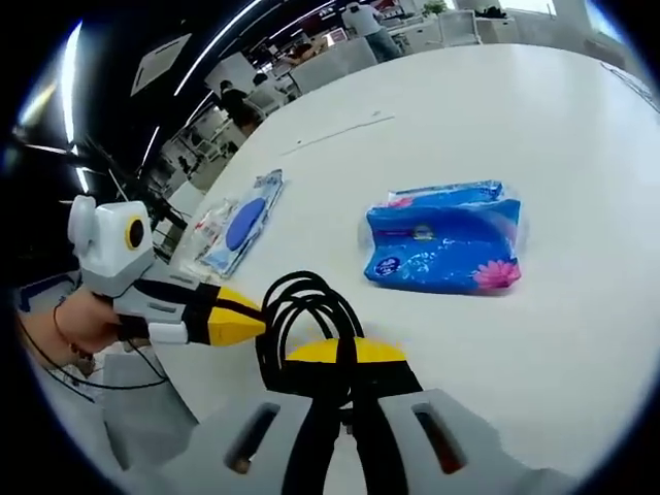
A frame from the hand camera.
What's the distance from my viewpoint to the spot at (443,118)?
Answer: Roughly 275 millimetres.
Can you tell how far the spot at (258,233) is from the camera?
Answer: Roughly 333 millimetres.
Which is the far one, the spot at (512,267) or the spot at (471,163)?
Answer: The spot at (471,163).
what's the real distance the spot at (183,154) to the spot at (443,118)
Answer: Roughly 5934 millimetres.
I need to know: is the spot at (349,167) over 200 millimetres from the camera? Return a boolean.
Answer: True
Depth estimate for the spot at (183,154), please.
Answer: Roughly 4052 millimetres.
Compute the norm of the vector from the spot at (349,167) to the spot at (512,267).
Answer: Roughly 257 millimetres.
